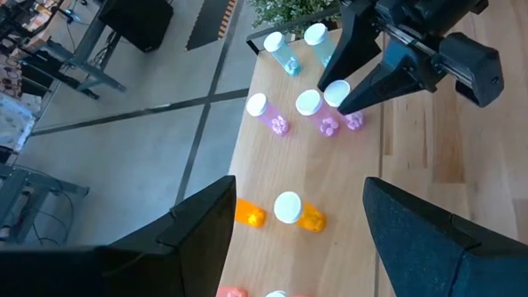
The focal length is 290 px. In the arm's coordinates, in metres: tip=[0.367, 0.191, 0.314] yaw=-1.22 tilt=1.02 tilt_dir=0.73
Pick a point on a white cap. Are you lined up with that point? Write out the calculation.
White cap: at (288, 205)
Going straight down, the gripper lands at: (404, 260)
Error right in the picture: about -0.073 m
Error up in the picture: about 0.043 m
Picture right, in the arm's axes = (cos(yaw), sin(yaw)) = (cos(-1.22), sin(-1.22)) = (0.344, -0.939)
Picture up, in the arm's axes = (-sin(yaw), cos(yaw)) = (0.939, 0.344)
Move = error right * picture right + error up * picture up = -0.073 * (0.344, -0.939) + 0.043 * (0.939, 0.344) = (0.015, 0.083) m
Goal = tip + move = (0.367, 0.191) + (0.015, 0.083) = (0.382, 0.274) m
Distance to move = sqrt(0.015^2 + 0.083^2) = 0.084 m
Lined up (within 0.02 m)? 0.084 >= 0.02, so no
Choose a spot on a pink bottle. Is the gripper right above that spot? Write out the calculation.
Pink bottle: at (260, 108)
Going straight down, the gripper lands at: (404, 260)
Error right in the picture: about -0.105 m
Error up in the picture: about 0.160 m
Picture right, in the arm's axes = (cos(yaw), sin(yaw)) = (cos(-1.22), sin(-1.22)) = (0.344, -0.939)
Picture up, in the arm's axes = (-sin(yaw), cos(yaw)) = (0.939, 0.344)
Move = error right * picture right + error up * picture up = -0.105 * (0.344, -0.939) + 0.160 * (0.939, 0.344) = (0.114, 0.154) m
Goal = tip + move = (0.367, 0.191) + (0.114, 0.154) = (0.481, 0.345) m
Distance to move = sqrt(0.114^2 + 0.154^2) = 0.192 m
Lined up (within 0.02 m)? 0.192 >= 0.02, so no
